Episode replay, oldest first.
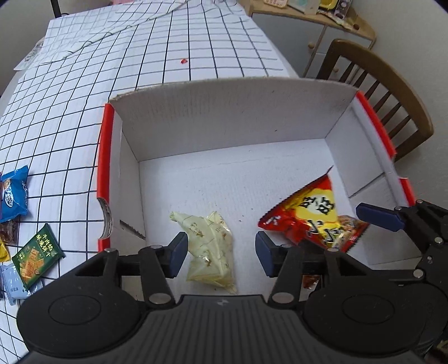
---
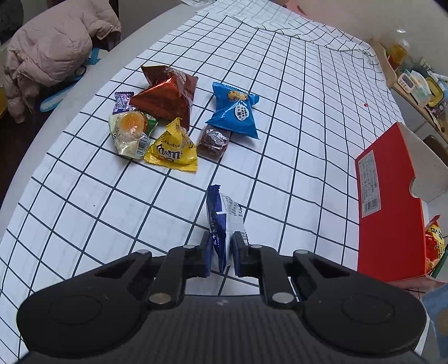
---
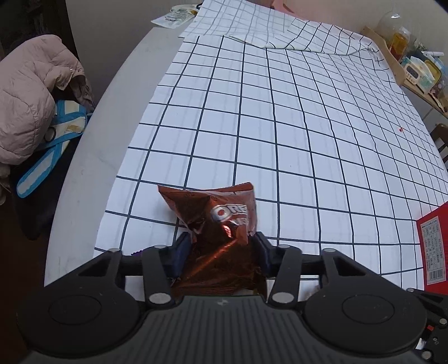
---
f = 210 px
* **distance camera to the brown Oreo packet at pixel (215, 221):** 12.9cm
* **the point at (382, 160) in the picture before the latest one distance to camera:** 23.3cm
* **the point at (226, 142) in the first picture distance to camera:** 26.2cm
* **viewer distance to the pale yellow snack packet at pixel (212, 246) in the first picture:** 17.8cm
